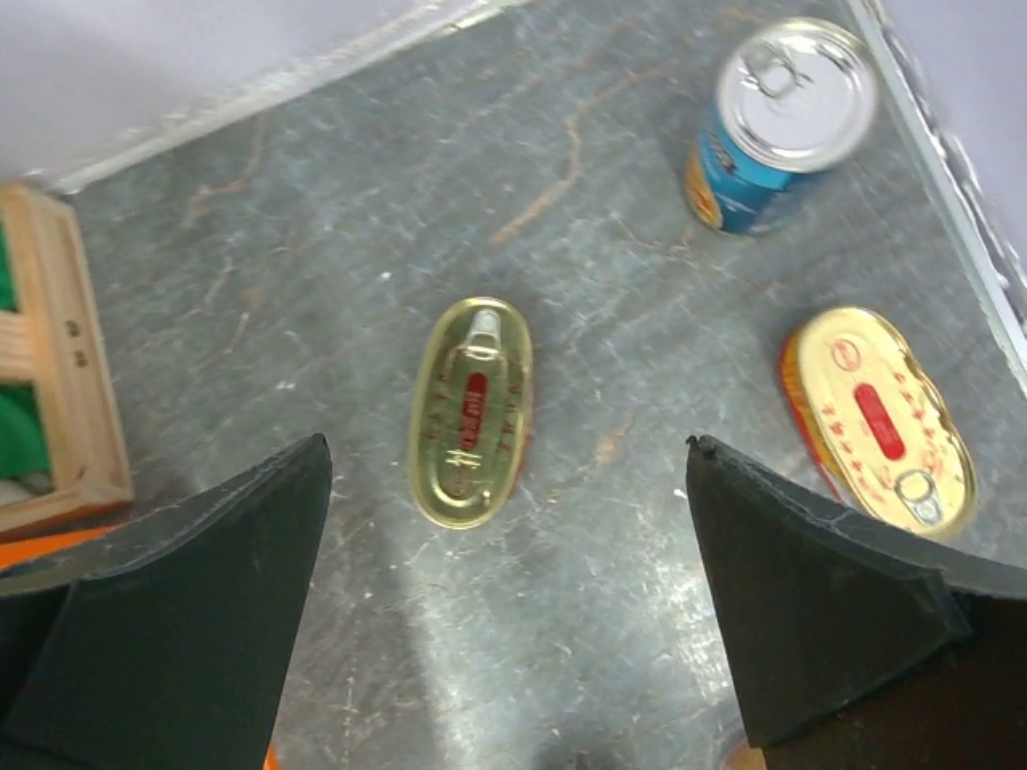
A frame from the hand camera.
Prompt: From which side should air be blown at the oval yellow-red tin at x=872, y=416 to move it away from the photo's middle, left or right?
Response: left

Prompt: Taking max over x of the image's centre point and the oval yellow-red tin at x=872, y=416, which would be picked, the object or the centre?
Response: the object

